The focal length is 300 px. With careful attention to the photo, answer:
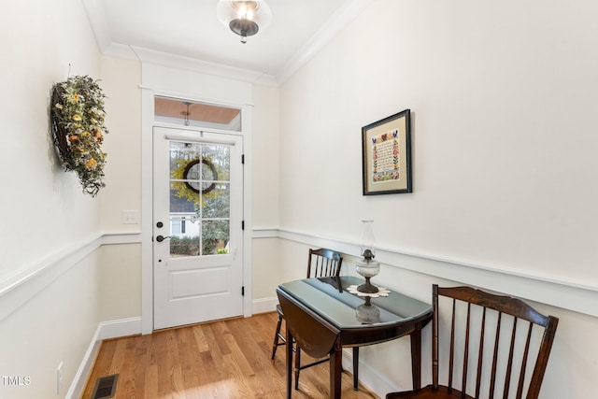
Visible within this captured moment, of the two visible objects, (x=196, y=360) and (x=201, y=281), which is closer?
(x=196, y=360)

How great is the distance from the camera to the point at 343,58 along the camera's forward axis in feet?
7.75

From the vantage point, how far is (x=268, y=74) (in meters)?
3.42

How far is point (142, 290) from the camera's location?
2914 mm

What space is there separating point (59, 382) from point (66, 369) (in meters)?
0.16

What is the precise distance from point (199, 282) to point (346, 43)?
2.63 metres

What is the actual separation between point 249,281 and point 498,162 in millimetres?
2716

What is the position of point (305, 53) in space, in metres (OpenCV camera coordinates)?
(0.06, -1.38, 2.86)

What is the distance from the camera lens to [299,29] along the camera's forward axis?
255 centimetres

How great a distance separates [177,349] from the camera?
2.60 metres

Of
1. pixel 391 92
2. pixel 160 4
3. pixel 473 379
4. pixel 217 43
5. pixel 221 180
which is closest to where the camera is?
pixel 473 379

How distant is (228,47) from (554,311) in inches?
118

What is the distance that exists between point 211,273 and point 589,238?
9.71 ft

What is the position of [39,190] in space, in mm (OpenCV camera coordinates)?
(-1135, -41, 1321)

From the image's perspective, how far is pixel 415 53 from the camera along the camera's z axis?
68.2 inches

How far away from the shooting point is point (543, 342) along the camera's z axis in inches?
40.9

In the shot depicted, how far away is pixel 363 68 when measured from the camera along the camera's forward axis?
7.02ft

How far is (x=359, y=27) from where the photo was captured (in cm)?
218

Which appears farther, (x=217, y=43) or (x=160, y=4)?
(x=217, y=43)

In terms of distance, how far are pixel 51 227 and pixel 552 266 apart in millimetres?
2193

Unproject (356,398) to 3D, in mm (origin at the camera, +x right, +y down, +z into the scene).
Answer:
(373, 1293, 1961)

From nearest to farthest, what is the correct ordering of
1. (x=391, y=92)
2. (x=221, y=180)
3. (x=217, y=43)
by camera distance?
(x=391, y=92) < (x=217, y=43) < (x=221, y=180)
